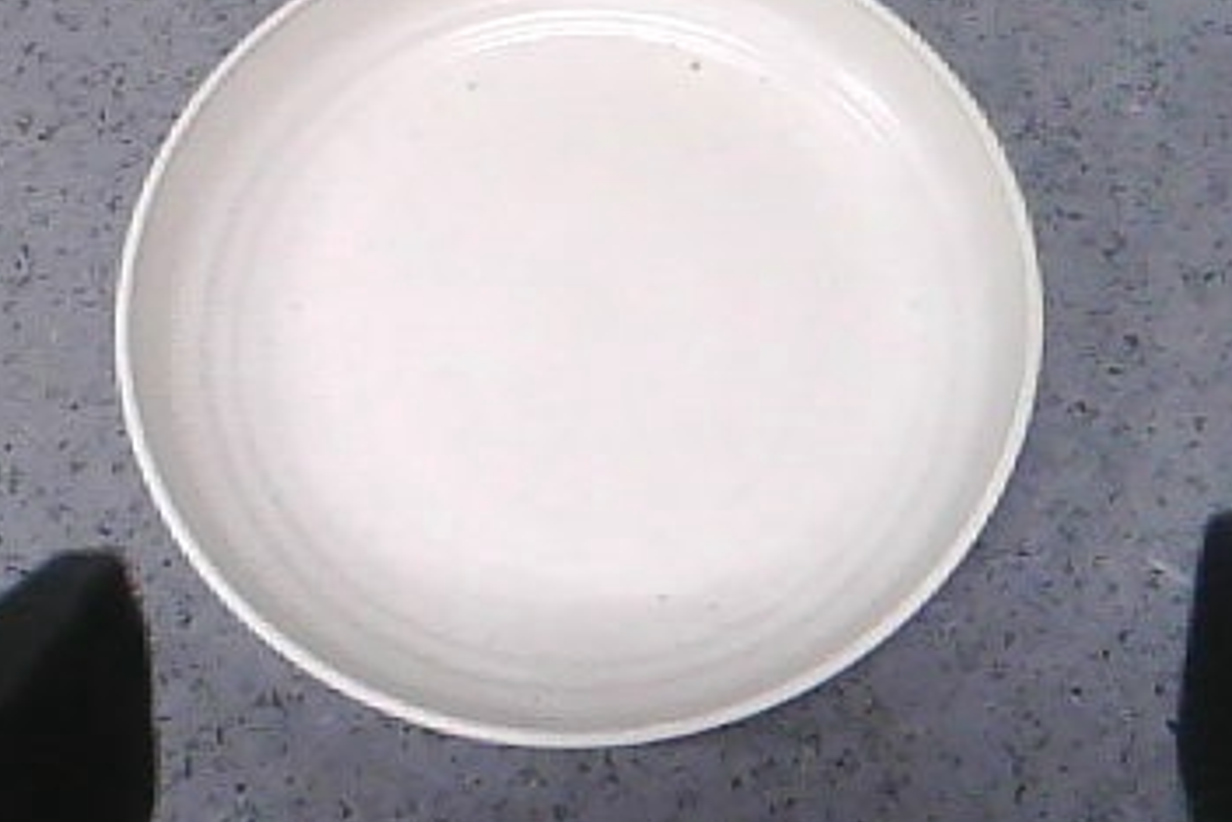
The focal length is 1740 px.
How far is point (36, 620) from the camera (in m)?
0.10
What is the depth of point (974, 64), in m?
0.43
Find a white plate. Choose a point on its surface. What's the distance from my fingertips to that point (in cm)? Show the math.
Where the fingertips would meet: at (668, 650), depth: about 12.0 cm
White plate: at (582, 267), depth: about 39.2 cm
Ahead = object depth - fingertip depth = 39.2 - 12.0 = 27.2 cm
Right of the fingertips: about -1.9 cm
Down from the fingertips: about -1.8 cm
Total distance = sqrt(ahead^2 + right^2 + down^2) = sqrt(27.2^2 + (-1.9)^2 + (-1.8)^2) = 27.3 cm
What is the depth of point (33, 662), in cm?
9.7
